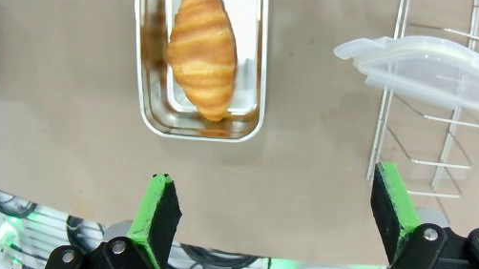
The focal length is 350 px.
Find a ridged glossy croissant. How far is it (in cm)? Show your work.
Location: (201, 51)
Edges: (167, 50), (235, 50)
Span in the image = 235 - 167 = 68 px
Real span ≈ 6.8 cm
Depth = focal length · real span / span in the image = 350 · 6.8 / 68 = 35.0 cm
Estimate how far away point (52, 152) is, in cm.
42.9
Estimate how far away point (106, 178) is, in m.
0.431
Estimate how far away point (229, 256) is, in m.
0.611
